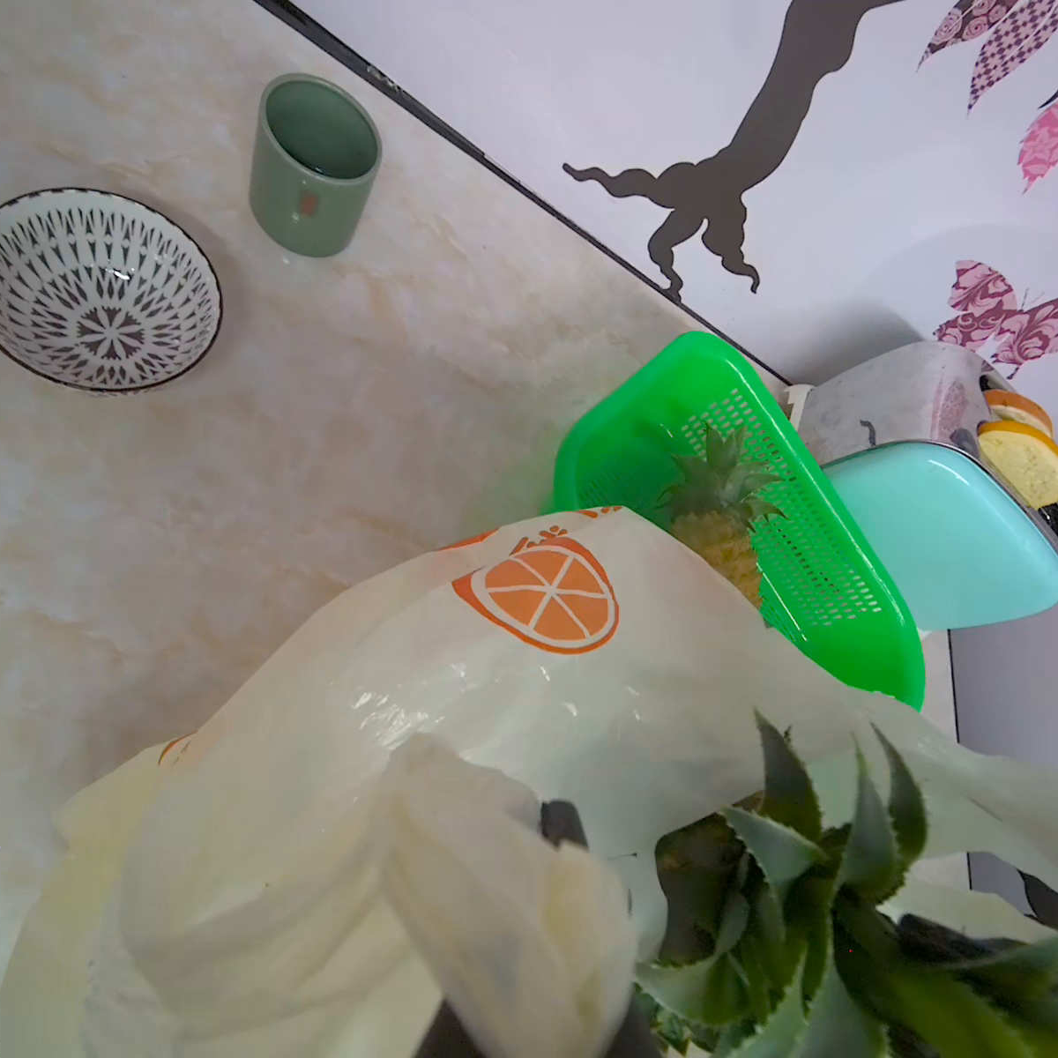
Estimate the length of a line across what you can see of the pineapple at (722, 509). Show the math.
True size: about 8.1 cm
Opposite edges: (665, 496), (759, 519)
Size in pixels = sqrt((759 - 665)^2 + (519 - 496)^2) = 97 px
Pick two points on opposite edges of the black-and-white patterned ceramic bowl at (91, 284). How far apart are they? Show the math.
True size: about 10.5 cm
Opposite edges: (60, 383), (122, 197)
Size in pixels = sqrt((122 - 60)^2 + (383 - 197)^2) = 196 px
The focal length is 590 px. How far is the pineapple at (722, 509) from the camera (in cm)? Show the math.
Depth = focal length * true size / size in pixels = 590 * 8.1 / 97 = 49.3 cm
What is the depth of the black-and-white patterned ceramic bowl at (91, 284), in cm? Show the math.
Depth = focal length * true size / size in pixels = 590 * 10.5 / 196 = 31.6 cm
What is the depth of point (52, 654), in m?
0.313
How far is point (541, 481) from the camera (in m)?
0.507
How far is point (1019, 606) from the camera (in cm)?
58.0
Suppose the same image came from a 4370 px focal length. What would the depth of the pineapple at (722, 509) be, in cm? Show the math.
Depth = focal length * true size / size in pixels = 4370 * 8.1 / 97 = 364.9 cm
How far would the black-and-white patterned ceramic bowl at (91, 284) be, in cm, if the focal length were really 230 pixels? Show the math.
Depth = focal length * true size / size in pixels = 230 * 10.5 / 196 = 12.3 cm
